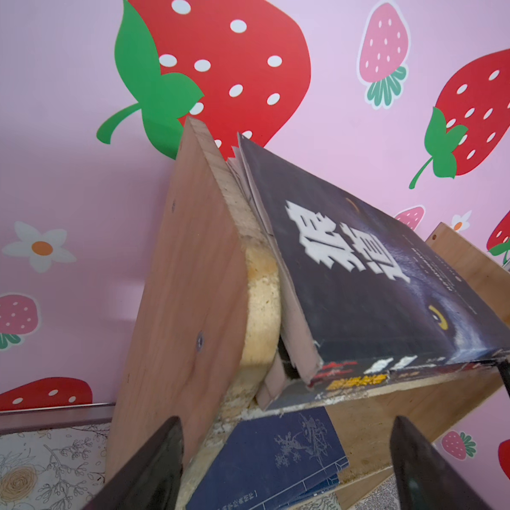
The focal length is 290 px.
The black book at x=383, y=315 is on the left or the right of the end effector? right
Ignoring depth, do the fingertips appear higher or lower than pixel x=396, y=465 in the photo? higher
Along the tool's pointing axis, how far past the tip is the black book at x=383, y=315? approximately 0.045 m
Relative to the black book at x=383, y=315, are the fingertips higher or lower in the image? lower
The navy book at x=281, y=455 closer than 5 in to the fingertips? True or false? false
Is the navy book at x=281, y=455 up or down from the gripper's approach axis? down
